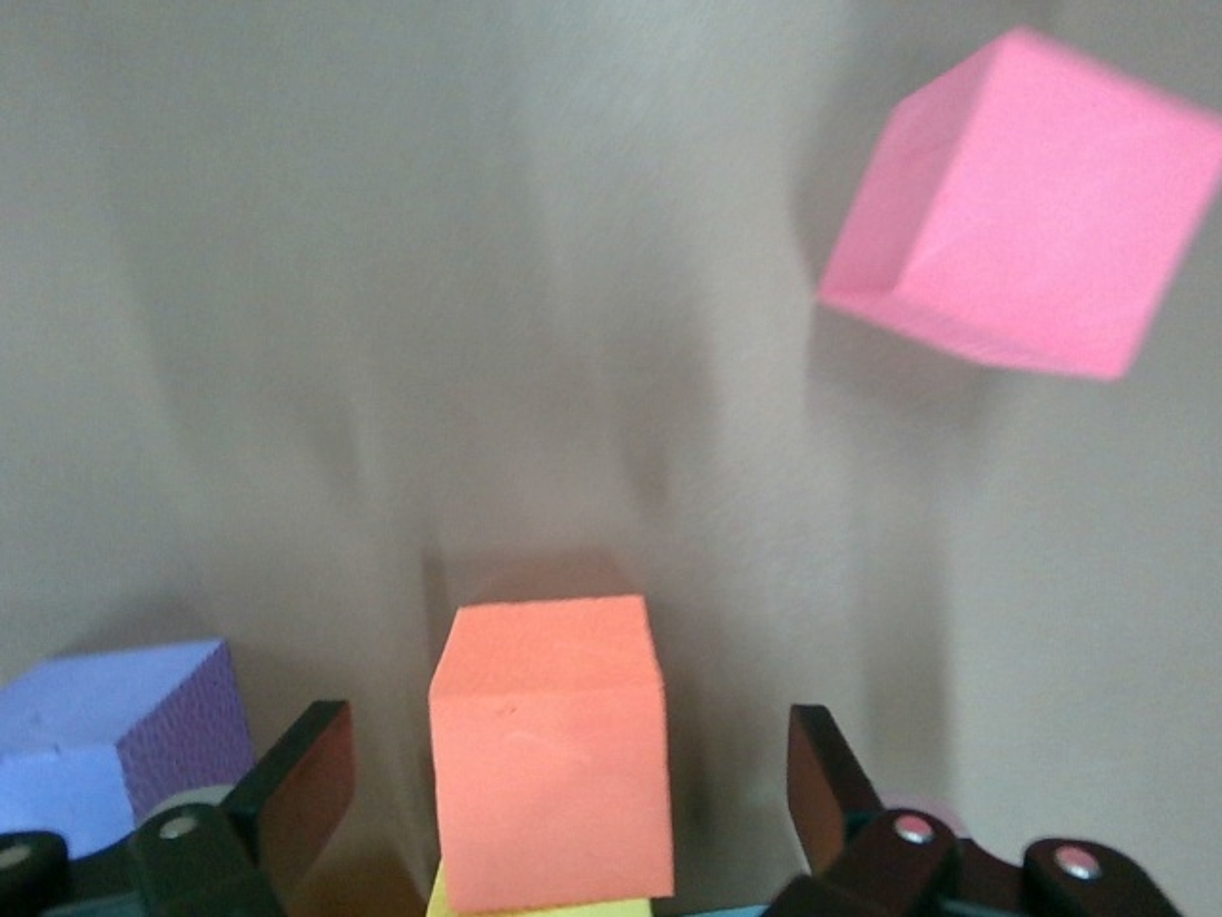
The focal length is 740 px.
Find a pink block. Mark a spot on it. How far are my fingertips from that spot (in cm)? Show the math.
Where the fingertips would meet: at (570, 746), depth ~ 16.4 cm
Pink block: at (1037, 190), depth ~ 16.4 cm
Ahead = object depth - fingertip depth = 16.4 - 16.4 = 0.0 cm
Right of the fingertips ~ 10.4 cm
Down from the fingertips ~ -12.4 cm
Distance = sqrt(ahead**2 + right**2 + down**2) = sqrt(0.0**2 + 10.4**2 + (-12.4)**2) = 16.2 cm
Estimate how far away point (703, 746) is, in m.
0.253
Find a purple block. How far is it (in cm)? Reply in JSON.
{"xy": [107, 734], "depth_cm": 18.7}
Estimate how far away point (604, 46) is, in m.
0.208
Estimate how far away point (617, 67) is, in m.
0.210
